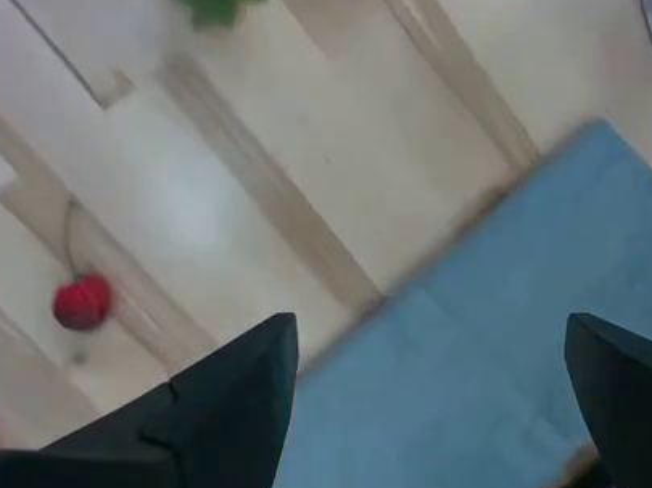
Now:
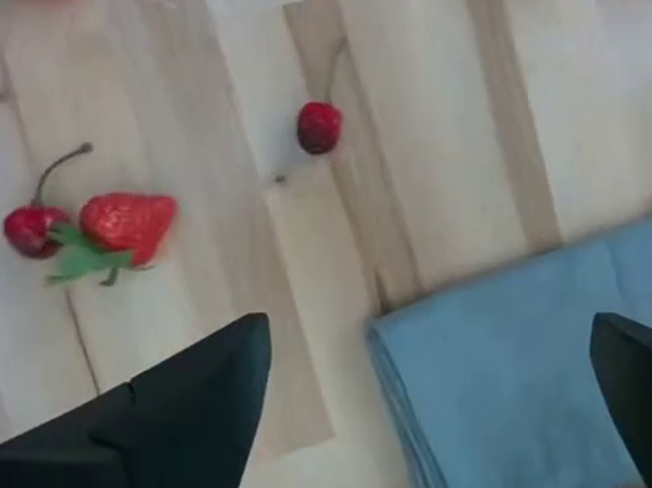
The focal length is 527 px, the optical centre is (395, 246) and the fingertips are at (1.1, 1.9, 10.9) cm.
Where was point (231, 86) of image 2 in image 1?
out of view
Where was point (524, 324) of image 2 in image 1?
[375, 393]
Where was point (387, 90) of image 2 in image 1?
[138, 228]
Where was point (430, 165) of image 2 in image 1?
[216, 279]
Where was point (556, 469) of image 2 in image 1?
out of view
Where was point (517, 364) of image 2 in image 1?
[387, 432]
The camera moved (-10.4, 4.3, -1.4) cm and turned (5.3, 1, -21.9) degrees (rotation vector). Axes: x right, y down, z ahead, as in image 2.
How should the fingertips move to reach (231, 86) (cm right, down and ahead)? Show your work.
Match in image 1: out of view, so can't triangulate
Depth ≈ 23.0 cm
Right of the camera = (x - centre x) · depth / focal length = (231 - 395) · 23.0 / 527 = -7.2 cm
Down from the camera = (y - centre y) · depth / focal length = (86 - 246) · 23.0 / 527 = -7.0 cm
Offset = (right, down, depth) - fingertips = (-7.2, -7.0, 23.0) - (1.1, 1.9, 10.9) = (-8.3, -8.9, 12.1) cm
Between the fingers? no
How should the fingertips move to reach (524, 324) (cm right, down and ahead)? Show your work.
Match in image 1: (375, 393)
Lens distortion: small
With the camera's turn undone = (375, 393) rotated by (-5.3, -1, 21.9) degrees = (301, 426)
Disparity in x = 301 - 524 = -223 px
Pixels from centre = 301 - 395 = -94 px
Depth = (focal length · move right - pixels from centre · move ahead) / disparity = (527 · (-10.4) - (-94) · (-1.4)) / (-223) = (-5480.8 - 131.6) / (-223) = -5612.4 / (-223) = 25.2 cm
Right of the camera = (x - centre x) · depth / focal length = (524 - 395) · 25.2 / 527 = 6.2 cm
Down from the camera = (y - centre y) · depth / focal length = (324 - 246) · 25.2 / 527 = 3.7 cm
Offset = (right, down, depth) - fingertips = (6.2, 3.7, 25.2) - (1.1, 1.9, 10.9) = (5.1, 1.8, 14.3) cm
Between the fingers? no
